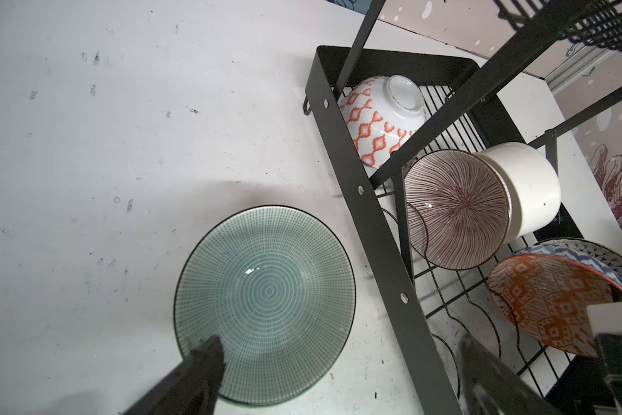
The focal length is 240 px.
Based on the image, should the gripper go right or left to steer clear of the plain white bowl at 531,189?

left

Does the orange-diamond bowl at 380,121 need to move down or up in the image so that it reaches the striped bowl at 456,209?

down

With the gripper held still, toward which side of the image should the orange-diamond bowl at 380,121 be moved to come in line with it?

left

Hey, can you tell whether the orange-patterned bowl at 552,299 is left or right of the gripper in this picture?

right

